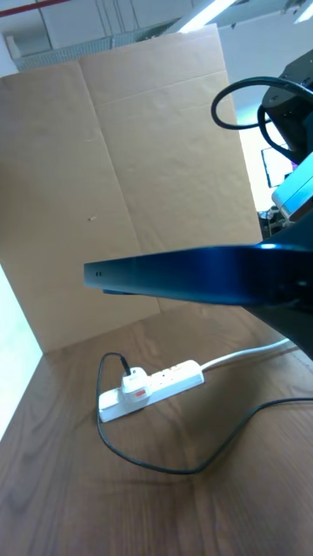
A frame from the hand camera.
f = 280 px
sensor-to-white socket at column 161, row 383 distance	53.5 centimetres.
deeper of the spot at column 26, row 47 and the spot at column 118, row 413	The spot at column 26, row 47.
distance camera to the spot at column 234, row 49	297.3 centimetres.
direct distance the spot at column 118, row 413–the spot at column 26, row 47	375.1 centimetres.
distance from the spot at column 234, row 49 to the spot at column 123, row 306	336.6 centimetres.
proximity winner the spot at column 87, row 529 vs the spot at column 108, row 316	The spot at column 87, row 529.
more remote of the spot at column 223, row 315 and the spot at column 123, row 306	The spot at column 123, row 306.
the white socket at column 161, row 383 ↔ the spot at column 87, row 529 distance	24.0 centimetres.
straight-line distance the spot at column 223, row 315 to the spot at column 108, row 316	38.1 centimetres.
